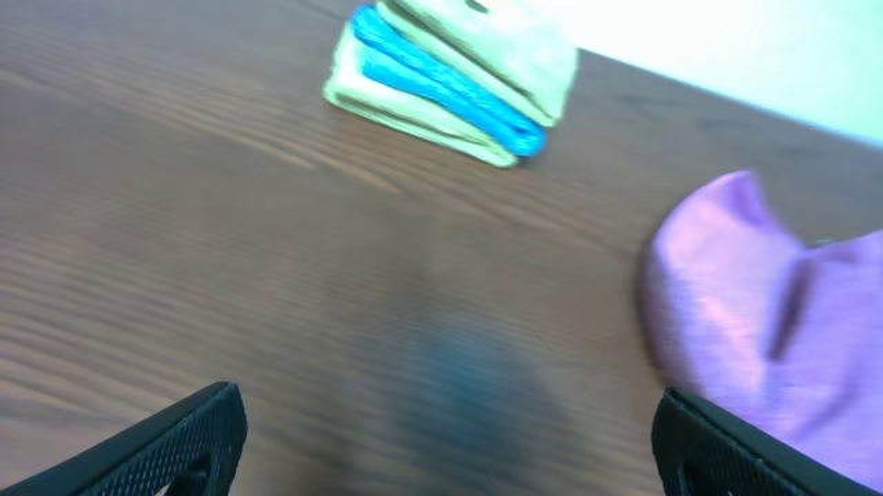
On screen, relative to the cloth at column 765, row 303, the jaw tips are lower.
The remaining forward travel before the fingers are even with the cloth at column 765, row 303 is 6.7 in.
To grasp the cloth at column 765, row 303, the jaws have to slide right.
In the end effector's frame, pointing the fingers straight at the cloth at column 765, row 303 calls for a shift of 8.1 in right and 3.3 in down.
